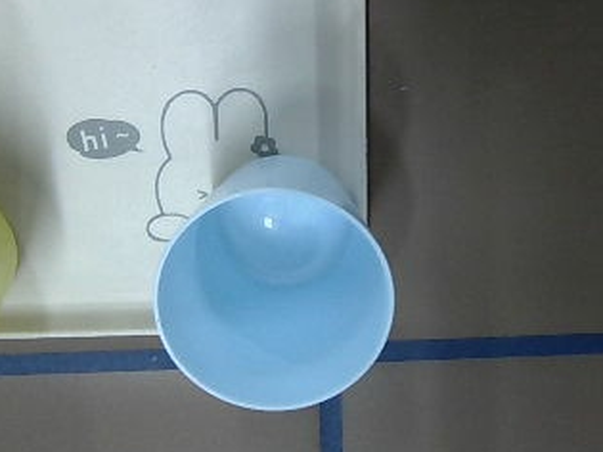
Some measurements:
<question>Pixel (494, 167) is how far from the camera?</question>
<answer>Roughly 359 millimeters.</answer>
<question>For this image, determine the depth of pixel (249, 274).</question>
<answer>I'd estimate 362 millimeters.</answer>
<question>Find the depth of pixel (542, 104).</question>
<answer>I'd say 350 millimeters.</answer>
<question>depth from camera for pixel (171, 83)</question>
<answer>Somewhere near 348 millimeters.</answer>
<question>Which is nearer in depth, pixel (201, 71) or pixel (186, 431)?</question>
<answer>Pixel (201, 71) is closest.</answer>
